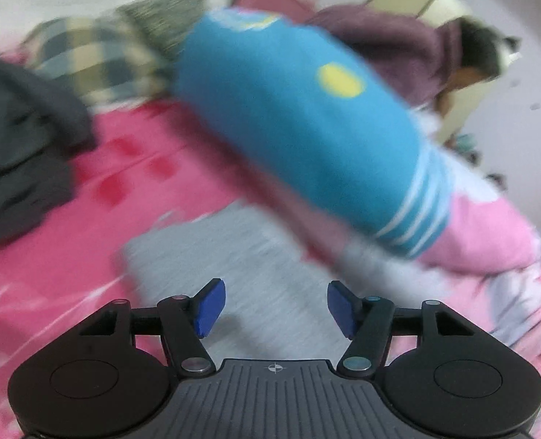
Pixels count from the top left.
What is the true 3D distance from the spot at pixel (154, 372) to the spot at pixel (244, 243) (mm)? 261 millimeters
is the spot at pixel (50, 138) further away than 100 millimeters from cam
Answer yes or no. yes
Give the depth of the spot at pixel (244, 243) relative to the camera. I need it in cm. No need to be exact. 32 centimeters
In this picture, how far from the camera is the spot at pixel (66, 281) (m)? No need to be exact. 0.19 meters
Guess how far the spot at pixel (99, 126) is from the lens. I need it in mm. 330 millimeters
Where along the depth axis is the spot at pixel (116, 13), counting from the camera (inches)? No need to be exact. 15 inches
